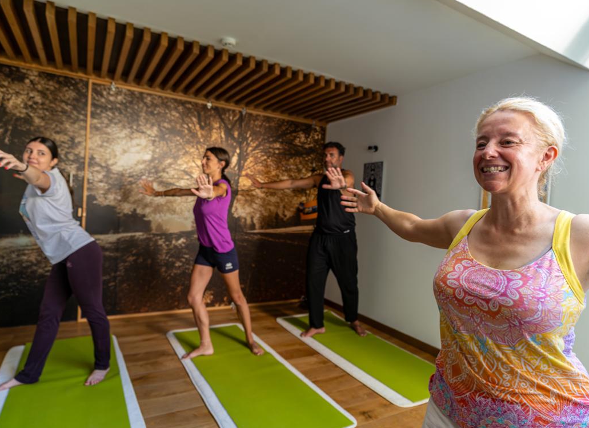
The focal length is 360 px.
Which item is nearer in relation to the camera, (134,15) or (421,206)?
(134,15)

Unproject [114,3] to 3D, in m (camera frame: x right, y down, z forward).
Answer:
(-1.20, -1.40, 2.39)

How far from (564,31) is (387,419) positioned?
8.79ft

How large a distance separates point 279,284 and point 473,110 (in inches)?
120

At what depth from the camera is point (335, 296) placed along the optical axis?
482 centimetres

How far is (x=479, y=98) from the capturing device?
3.14m

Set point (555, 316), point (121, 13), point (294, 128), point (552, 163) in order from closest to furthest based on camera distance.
point (555, 316), point (552, 163), point (121, 13), point (294, 128)

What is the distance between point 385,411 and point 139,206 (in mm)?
3067

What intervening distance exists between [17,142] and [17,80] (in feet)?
1.83

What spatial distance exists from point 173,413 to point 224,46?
2.68m

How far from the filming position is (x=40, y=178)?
2.22 m

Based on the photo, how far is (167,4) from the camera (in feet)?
7.81

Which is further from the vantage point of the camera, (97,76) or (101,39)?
(97,76)

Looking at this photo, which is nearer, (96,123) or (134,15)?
(134,15)

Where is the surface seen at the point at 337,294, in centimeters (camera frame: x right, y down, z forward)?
(56, 105, 477)

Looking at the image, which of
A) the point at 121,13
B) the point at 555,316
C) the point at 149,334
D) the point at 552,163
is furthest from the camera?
the point at 149,334

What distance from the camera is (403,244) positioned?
12.4 feet

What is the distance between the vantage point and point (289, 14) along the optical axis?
2.40m

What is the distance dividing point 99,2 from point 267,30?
112cm

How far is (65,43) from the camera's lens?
303cm

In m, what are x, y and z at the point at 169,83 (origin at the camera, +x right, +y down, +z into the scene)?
(-1.29, -1.35, 3.73)

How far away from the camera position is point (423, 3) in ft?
7.14

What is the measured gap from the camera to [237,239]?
4.52 metres
